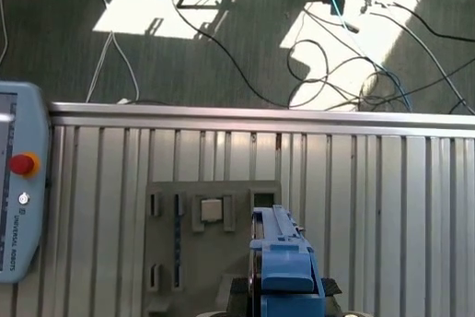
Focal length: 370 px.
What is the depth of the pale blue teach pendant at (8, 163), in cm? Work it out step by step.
Physical span ≈ 29.7 cm
Opposite edges: (8, 81), (8, 283)
Apparent span = 283 - 81 = 202 px
Depth = focal length × physical span / apparent span = 370 × 29.7 / 202 = 54.4 cm
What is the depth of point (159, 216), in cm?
55.6
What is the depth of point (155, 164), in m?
0.573
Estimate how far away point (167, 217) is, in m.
0.557
